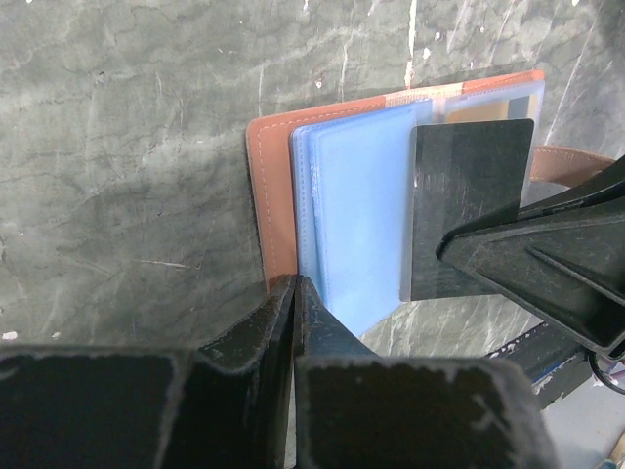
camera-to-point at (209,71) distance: 0.114 m.
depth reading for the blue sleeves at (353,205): 0.145 m.
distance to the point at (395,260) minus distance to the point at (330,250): 0.024 m.
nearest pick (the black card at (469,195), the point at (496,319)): The black card at (469,195).
